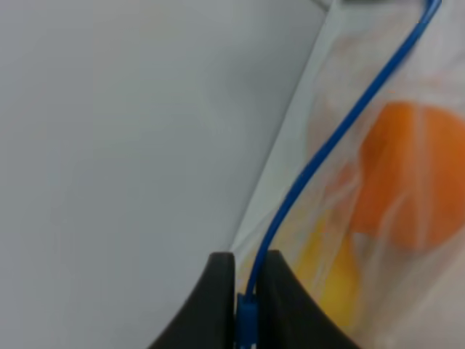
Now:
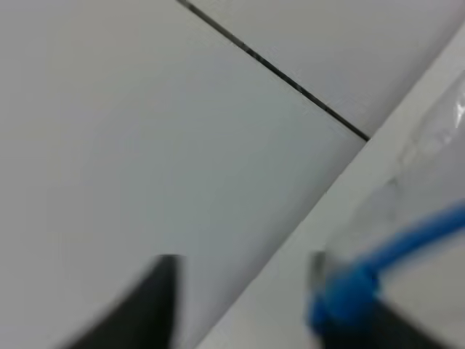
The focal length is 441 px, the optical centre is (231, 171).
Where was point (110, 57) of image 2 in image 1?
out of view
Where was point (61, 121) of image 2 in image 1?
out of view
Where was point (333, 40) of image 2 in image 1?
out of view
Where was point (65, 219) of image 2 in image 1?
out of view
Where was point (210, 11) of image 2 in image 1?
out of view
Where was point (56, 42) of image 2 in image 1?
out of view
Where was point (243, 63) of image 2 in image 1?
out of view
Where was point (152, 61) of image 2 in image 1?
out of view
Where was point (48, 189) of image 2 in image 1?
out of view
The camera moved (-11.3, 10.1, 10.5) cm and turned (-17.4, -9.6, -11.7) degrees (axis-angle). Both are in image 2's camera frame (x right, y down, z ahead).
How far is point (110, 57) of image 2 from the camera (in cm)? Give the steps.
Match in image 1: out of view, so can't triangulate
Depth ≈ 25.9 cm
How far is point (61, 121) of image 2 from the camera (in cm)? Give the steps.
Match in image 1: out of view, so can't triangulate
Depth ≈ 26.2 cm
